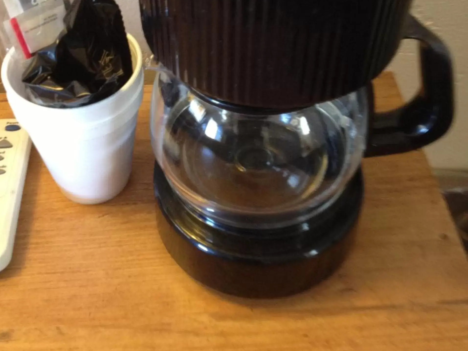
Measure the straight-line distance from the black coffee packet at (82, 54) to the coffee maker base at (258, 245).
about 159mm

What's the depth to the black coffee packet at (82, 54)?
about 570mm

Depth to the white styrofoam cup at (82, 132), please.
about 577mm

